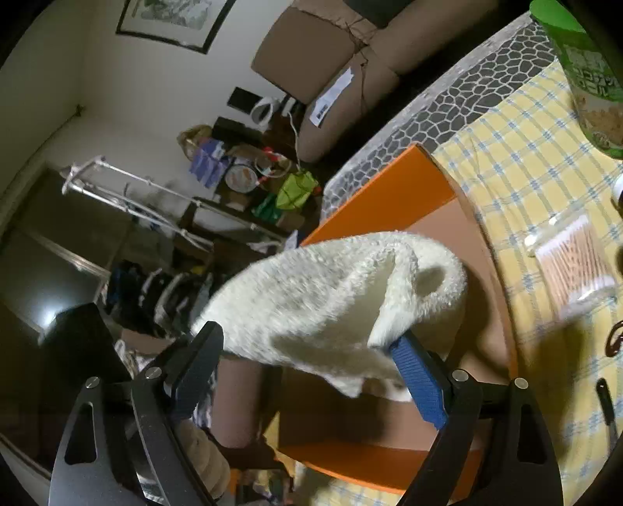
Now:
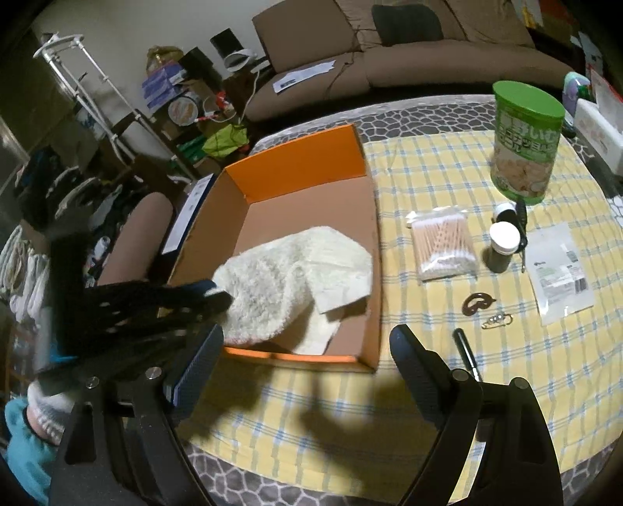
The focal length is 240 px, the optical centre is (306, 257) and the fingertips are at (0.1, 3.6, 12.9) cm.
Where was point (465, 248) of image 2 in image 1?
[602, 269]
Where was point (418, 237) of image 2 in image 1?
[548, 271]
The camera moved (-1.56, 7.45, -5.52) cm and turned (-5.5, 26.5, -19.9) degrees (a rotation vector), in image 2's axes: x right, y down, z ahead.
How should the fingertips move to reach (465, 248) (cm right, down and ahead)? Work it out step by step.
Match in image 1: (602, 269)
Lens distortion: too large to triangulate
Depth ~ 21.0 cm
Right of the camera ~ 16.7 cm
Down from the camera ~ -1.0 cm
From the fingertips = (right, down, depth) - fingertips = (16.7, -1.0, 21.0) - (0.1, 3.6, 12.9) = (16.6, -4.6, 8.1) cm
Would closing now pinch that exact spot? no
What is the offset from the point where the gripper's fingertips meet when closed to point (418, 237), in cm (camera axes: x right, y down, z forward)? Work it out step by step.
Match in image 1: (548, 271)
Lens distortion: too large to triangulate
Depth ~ 25.1 cm
Right of the camera ~ 12.8 cm
Down from the camera ~ -2.3 cm
From the fingertips = (right, down, depth) - fingertips = (12.8, -2.3, 25.1) - (0.1, 3.6, 12.9) = (12.7, -5.9, 12.2) cm
Would closing now pinch that exact spot? no
